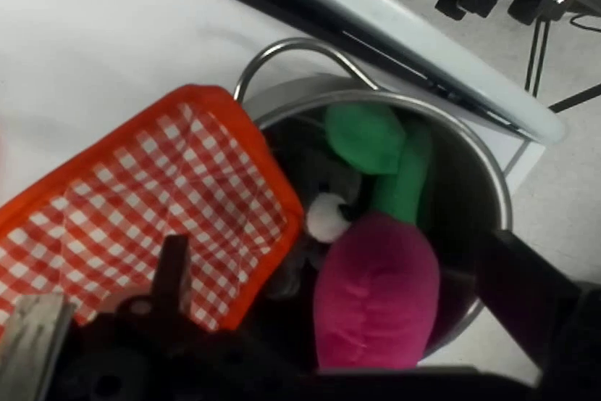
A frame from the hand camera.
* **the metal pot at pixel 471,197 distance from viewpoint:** 20.5 cm
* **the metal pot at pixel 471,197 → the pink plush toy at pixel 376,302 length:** 6.0 cm
